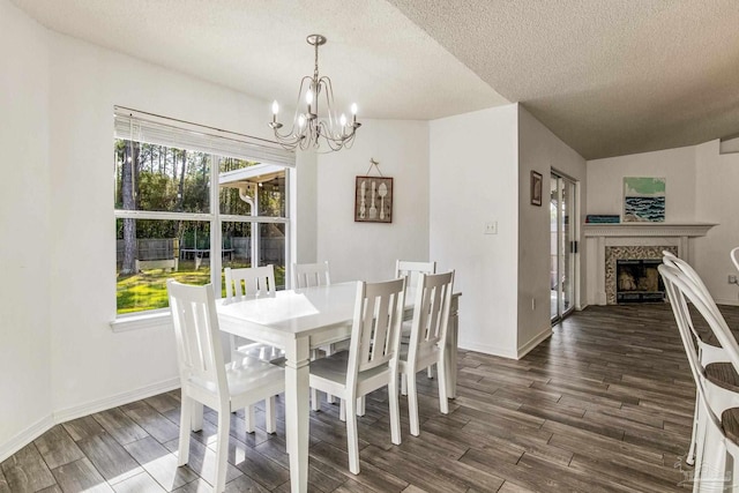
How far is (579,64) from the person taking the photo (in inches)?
109

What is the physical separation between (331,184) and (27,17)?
8.07ft

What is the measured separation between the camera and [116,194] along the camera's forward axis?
270 centimetres

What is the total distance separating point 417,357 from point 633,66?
260cm

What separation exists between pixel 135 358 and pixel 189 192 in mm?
1291

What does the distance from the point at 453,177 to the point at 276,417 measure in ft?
9.22

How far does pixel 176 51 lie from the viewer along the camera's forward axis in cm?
259

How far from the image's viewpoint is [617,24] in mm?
2266

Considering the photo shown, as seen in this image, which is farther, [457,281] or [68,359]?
[457,281]

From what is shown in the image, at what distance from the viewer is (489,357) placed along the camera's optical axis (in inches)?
144

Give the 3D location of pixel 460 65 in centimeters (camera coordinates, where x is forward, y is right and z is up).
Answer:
(281, 65, 131)

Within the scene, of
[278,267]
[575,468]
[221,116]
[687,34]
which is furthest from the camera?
[278,267]

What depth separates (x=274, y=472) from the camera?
1.87 m

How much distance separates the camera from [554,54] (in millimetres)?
2633

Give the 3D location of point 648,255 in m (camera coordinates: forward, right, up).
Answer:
(6.32, 4.52, -0.15)

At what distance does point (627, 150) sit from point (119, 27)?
6489 millimetres

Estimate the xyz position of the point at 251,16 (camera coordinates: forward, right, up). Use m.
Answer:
(2.19, -0.66, 1.29)

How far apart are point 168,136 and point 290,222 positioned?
131 cm

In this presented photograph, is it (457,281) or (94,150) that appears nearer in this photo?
(94,150)

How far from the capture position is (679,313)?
1581mm

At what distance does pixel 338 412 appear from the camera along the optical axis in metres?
2.50

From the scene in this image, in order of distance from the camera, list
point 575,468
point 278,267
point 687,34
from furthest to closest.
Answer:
point 278,267 → point 687,34 → point 575,468

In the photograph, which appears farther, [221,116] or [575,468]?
[221,116]
